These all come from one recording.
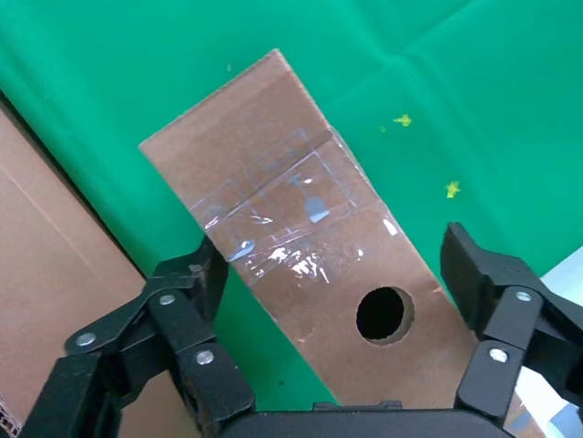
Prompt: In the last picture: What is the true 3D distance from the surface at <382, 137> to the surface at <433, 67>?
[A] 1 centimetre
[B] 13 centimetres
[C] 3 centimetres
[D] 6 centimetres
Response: [D] 6 centimetres

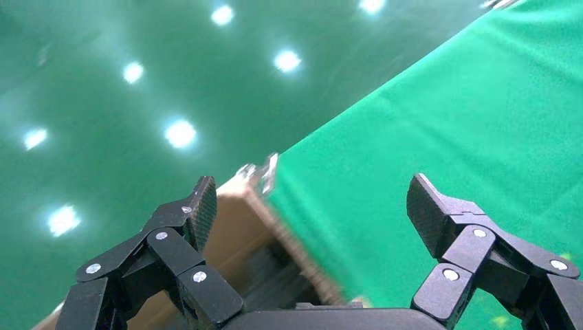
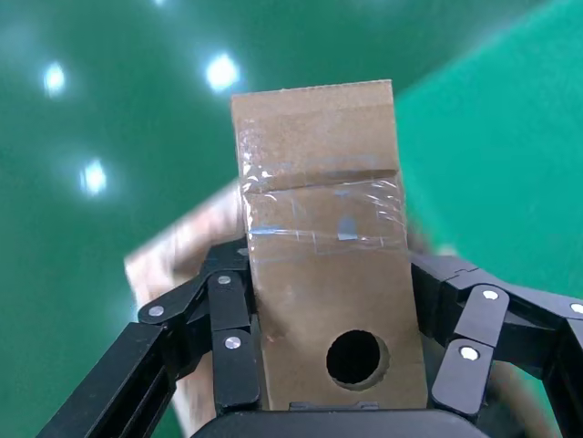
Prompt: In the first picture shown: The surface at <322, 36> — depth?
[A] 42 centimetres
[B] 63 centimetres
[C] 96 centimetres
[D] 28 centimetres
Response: [D] 28 centimetres

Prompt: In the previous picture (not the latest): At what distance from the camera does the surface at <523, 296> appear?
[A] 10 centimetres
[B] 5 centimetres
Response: [A] 10 centimetres

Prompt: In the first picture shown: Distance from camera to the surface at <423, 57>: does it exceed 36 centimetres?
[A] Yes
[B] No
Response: [B] No

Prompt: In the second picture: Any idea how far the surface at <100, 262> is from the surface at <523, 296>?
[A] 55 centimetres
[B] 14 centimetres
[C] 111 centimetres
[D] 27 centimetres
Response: [B] 14 centimetres

